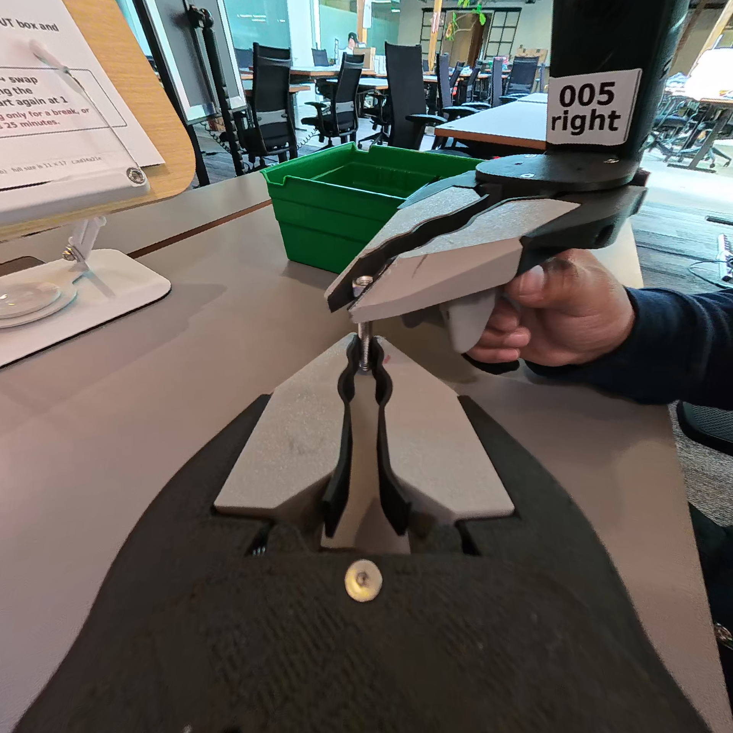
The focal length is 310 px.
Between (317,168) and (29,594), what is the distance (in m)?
0.472

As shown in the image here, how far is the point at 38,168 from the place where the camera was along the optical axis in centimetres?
21.2

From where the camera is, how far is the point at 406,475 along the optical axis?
0.234 ft

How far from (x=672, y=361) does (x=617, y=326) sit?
6.2cm

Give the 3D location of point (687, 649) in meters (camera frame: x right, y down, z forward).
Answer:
(0.150, 0.133, 0.144)

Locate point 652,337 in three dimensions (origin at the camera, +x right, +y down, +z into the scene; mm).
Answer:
(186, -19, 200)

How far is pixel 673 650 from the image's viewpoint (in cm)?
14.4

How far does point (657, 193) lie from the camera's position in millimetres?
3404

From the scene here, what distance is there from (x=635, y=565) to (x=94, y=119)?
470mm

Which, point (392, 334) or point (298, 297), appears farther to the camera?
point (298, 297)

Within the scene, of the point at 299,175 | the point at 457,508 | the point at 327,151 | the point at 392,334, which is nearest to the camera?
the point at 457,508

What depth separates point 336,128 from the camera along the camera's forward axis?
3.252m

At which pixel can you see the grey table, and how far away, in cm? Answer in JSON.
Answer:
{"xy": [198, 357], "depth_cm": 27.1}

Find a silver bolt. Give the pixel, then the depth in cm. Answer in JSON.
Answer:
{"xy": [363, 345], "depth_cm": 13.0}

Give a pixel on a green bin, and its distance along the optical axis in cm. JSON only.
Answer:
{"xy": [337, 206], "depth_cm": 31.5}

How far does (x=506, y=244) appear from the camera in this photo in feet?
0.352

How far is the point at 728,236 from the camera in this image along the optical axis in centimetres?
256.8

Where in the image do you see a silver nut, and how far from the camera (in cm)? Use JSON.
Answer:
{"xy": [362, 286], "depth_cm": 11.2}

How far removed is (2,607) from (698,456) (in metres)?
1.702

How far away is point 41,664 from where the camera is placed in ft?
0.436

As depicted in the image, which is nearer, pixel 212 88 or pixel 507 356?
pixel 507 356
